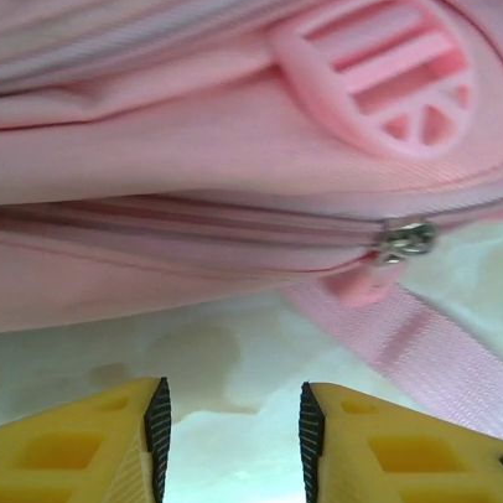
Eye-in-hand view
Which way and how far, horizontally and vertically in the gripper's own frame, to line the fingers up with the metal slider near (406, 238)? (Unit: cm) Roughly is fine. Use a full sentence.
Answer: To line the gripper up with the metal slider near (406, 238) in its own frame, it should move 4 cm right and 2 cm up.
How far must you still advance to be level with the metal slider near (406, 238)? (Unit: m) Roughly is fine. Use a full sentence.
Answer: The approach depth from the fingertips to the metal slider near (406, 238) is about 0.03 m.
